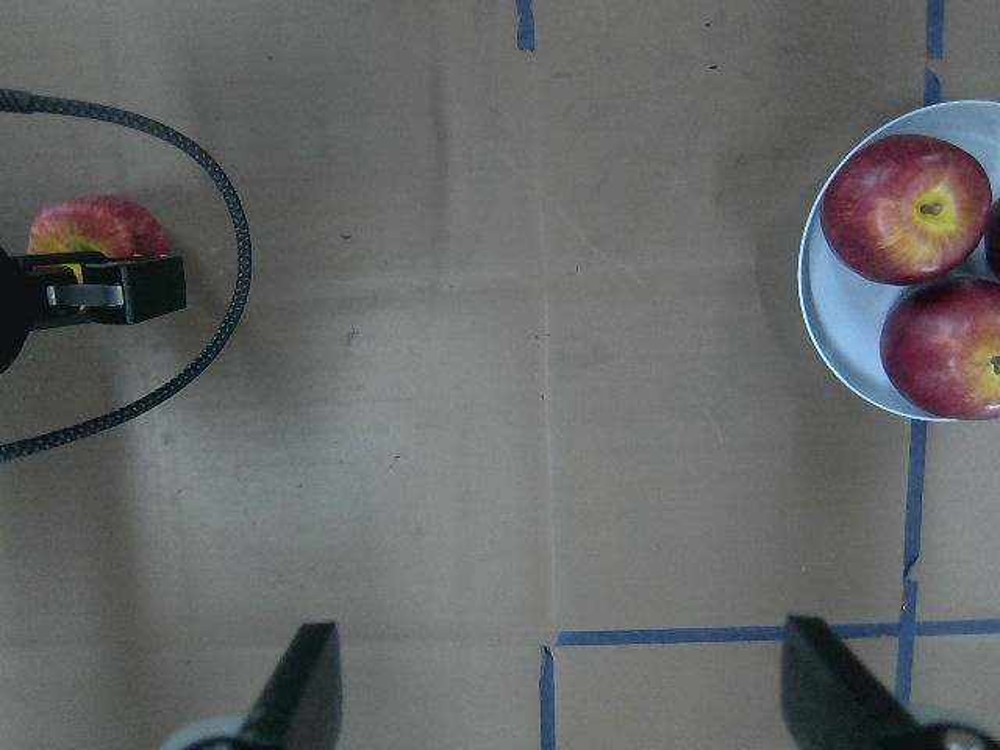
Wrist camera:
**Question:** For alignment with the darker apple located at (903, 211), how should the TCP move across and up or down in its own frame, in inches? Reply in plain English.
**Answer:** The offset is 7.3 inches right and 4.7 inches up.

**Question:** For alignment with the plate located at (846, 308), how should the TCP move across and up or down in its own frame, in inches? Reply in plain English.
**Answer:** The offset is 7.4 inches right and 2.8 inches up.

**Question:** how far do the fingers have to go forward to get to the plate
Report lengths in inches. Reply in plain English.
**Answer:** Close to 11.0 inches.

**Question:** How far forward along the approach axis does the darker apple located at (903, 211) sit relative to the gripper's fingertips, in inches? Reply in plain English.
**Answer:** That'd be 8.5 inches.

